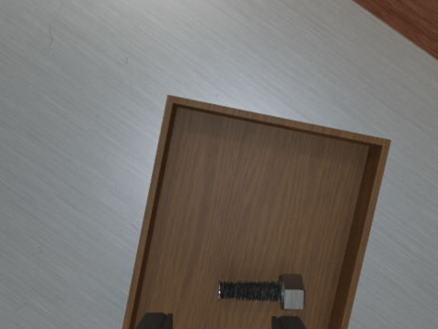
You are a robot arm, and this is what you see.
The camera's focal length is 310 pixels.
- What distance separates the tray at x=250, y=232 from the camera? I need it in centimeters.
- Approx. 18.9 cm.
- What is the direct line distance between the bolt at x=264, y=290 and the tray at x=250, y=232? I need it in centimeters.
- Approx. 3.4 cm.
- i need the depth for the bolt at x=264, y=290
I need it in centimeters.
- Approx. 17.7 cm.
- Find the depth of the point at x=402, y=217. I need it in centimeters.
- Approx. 19.0 cm.
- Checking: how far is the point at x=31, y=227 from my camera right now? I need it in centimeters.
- Approx. 19.5 cm.
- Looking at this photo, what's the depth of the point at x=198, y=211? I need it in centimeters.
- Approx. 18.9 cm.
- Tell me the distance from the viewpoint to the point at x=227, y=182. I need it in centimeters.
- Approx. 18.8 cm.
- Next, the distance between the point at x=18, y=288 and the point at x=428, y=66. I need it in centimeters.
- Approx. 28.8 cm.
